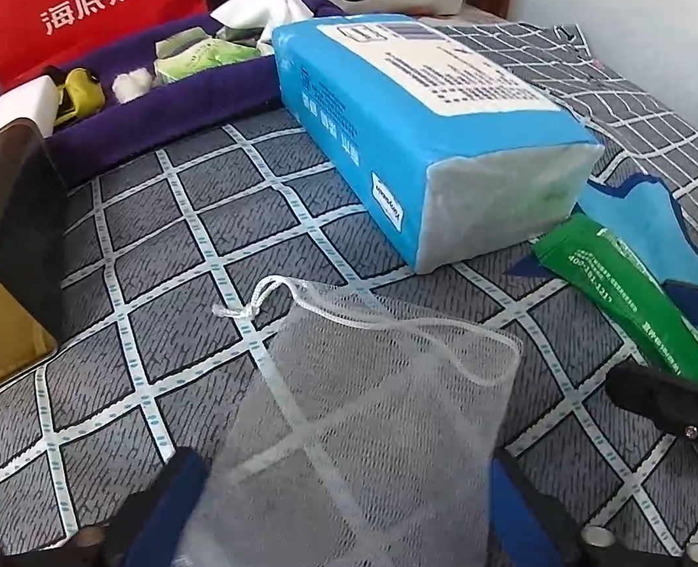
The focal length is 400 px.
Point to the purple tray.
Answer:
(193, 95)

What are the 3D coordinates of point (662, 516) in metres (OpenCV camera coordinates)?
(0.112, 0.075, 0.091)

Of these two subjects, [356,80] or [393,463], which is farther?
[356,80]

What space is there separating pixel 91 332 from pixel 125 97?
192 mm

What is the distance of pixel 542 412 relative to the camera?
11.7 centimetres

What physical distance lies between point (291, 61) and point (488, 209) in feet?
0.410

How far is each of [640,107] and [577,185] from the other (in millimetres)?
277

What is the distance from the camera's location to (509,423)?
0.115m

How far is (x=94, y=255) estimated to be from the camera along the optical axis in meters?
0.161

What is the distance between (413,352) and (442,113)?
0.081 meters

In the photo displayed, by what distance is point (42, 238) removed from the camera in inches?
5.52

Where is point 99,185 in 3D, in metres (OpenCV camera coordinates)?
(-0.139, -0.061, 0.194)

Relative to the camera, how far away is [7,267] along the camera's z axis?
0.338ft

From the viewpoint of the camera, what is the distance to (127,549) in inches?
2.14

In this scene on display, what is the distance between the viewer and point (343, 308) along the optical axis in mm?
141

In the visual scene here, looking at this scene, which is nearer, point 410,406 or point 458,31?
point 410,406

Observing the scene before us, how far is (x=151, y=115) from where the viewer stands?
7.59 inches

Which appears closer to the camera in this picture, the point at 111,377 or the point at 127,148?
the point at 111,377

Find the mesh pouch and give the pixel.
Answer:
(363, 469)
